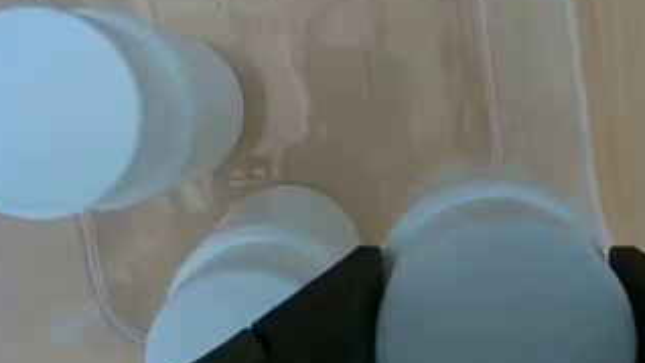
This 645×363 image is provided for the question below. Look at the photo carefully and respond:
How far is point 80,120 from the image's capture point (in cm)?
12.9

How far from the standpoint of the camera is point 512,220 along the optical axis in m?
0.091

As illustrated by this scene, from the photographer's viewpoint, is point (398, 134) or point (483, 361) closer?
point (483, 361)

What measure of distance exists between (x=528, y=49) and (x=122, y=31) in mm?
119

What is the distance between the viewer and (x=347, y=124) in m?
0.199

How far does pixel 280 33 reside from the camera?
0.645 feet

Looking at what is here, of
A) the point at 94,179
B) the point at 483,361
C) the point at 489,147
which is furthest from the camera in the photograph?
the point at 489,147

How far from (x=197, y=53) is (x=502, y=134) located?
0.301 feet

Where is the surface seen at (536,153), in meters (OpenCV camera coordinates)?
(0.066, -0.009, 0.197)

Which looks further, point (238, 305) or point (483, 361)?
point (238, 305)

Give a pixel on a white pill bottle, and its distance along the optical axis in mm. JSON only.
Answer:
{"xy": [508, 349], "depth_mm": 87}

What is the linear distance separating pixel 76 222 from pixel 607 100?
0.542ft

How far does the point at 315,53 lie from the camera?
0.197m

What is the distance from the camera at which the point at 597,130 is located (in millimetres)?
195

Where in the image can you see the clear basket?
(520,15)

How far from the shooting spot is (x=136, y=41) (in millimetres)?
134

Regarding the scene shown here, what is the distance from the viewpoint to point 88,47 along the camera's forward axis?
0.415 ft

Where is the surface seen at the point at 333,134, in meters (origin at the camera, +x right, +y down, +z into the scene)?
(0.004, -0.014, 0.199)
